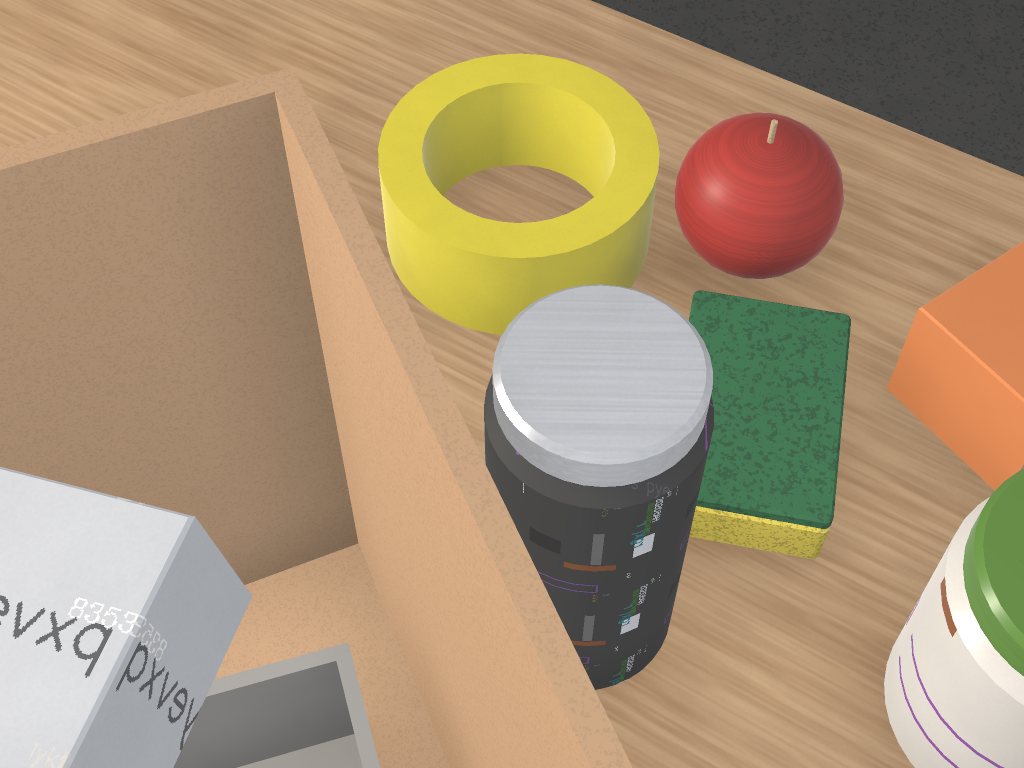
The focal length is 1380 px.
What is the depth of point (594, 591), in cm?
39.9
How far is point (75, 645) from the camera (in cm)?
25.0
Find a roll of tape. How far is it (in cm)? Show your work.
Location: (515, 130)
Edges: (383, 207), (657, 177)
Size in the image = sqrt((657 - 383)^2 + (207 - 177)^2) = 276 px
Real size ≈ 10.7 cm
Depth = focal length * real size / size in the image = 1380 * 10.7 / 276 = 53.5 cm
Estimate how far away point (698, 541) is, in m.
0.499
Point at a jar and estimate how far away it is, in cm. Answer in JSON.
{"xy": [602, 461], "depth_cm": 34.6}
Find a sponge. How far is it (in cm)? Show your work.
Location: (771, 422)
Edges: (750, 547), (771, 302)
Size in the image = sqrt((771 - 750)^2 + (547 - 302)^2) = 246 px
Real size ≈ 9.5 cm
Depth = focal length * real size / size in the image = 1380 * 9.5 / 246 = 53.3 cm
